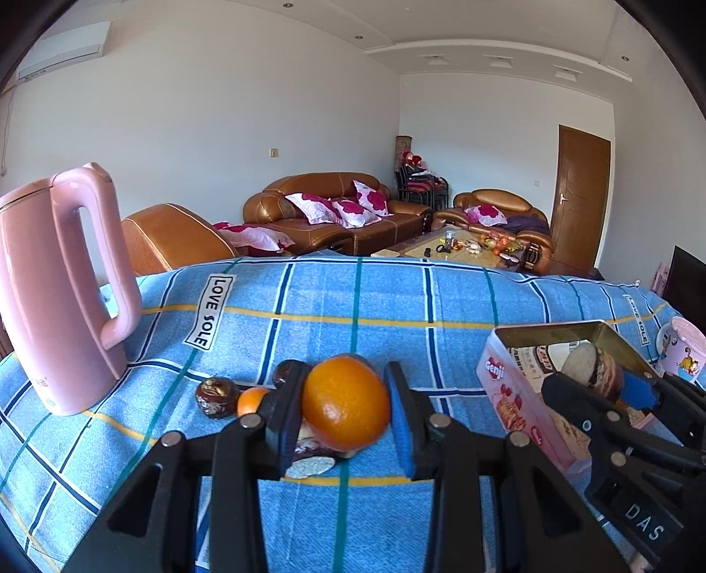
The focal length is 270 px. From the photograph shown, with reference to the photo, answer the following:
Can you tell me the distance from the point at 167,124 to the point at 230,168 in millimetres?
735

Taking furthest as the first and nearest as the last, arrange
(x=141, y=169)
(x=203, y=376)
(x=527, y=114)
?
(x=527, y=114), (x=141, y=169), (x=203, y=376)

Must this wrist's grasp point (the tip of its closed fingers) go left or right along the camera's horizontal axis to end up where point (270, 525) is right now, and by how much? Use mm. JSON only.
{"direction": "left", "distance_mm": 44}

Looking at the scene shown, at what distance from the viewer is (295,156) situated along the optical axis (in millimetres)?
2519

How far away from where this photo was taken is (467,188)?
359.5 centimetres

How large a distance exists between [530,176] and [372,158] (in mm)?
2394

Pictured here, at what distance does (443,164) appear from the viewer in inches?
144.16

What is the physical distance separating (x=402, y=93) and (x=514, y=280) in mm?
4795

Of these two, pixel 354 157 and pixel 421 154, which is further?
pixel 421 154

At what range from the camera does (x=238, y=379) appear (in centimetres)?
22.4

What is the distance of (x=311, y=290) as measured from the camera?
28.6 cm

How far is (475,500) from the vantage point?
0.150 feet

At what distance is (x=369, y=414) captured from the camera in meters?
0.092

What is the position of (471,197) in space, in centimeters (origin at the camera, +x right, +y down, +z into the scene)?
(175.7, -144.5, 326.7)

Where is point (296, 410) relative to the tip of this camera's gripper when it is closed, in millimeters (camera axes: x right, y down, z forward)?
(-17, 4, -41)

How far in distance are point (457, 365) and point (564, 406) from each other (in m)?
0.154

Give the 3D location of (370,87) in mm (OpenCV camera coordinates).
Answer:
(364, -3071, 2974)

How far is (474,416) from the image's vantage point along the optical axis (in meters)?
0.187

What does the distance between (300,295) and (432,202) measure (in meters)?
3.703

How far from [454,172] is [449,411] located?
14.194 feet

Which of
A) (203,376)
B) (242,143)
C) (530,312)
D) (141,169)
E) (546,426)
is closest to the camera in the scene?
(546,426)

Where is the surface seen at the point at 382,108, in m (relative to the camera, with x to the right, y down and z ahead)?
(0.568, -2.940, 3.324)

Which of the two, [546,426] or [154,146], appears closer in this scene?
[546,426]

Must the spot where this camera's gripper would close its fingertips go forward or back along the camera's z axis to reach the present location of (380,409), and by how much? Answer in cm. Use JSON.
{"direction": "back", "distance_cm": 3.6}

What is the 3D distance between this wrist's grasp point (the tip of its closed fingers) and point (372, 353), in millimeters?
123

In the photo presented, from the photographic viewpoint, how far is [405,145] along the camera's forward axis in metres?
3.830

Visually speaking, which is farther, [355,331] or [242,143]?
[242,143]
